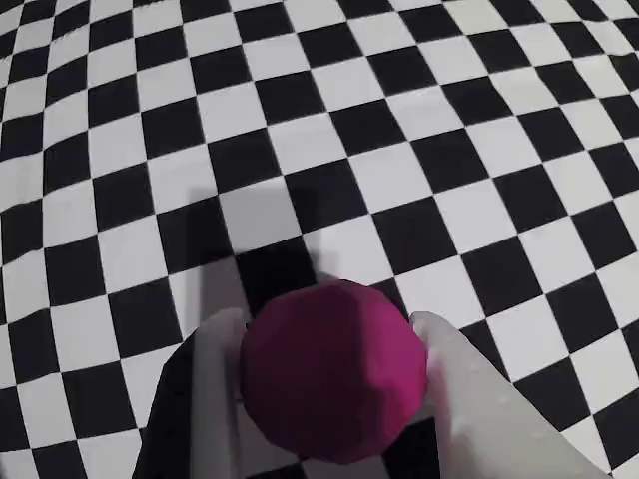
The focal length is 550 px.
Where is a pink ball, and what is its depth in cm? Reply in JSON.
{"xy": [333, 359], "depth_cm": 9.1}
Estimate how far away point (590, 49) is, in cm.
19.8
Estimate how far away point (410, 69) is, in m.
0.185
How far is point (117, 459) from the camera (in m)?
0.125
